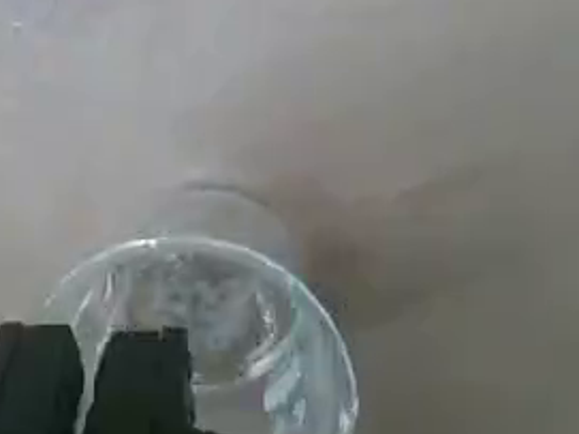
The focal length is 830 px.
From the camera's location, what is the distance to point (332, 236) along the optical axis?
0.29 m

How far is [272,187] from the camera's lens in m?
0.29

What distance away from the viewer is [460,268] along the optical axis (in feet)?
0.97

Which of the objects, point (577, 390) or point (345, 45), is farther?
point (577, 390)

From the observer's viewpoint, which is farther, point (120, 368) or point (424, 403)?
point (424, 403)

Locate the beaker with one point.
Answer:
[206,334]

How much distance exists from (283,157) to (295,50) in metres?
0.04

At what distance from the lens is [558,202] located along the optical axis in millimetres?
293

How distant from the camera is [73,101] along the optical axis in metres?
0.28

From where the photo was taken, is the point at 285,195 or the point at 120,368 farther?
the point at 285,195

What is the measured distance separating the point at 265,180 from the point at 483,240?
75 millimetres

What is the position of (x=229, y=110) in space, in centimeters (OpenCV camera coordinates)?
(-2.0, -3.6, 28.0)

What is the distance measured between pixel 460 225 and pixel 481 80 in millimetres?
49

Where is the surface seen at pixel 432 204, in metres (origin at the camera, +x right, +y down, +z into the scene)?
(0.047, -0.005, 0.291)

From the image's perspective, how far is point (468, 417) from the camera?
305mm

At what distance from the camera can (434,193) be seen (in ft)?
0.95

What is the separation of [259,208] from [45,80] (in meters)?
0.09

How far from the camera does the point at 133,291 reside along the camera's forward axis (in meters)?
0.29
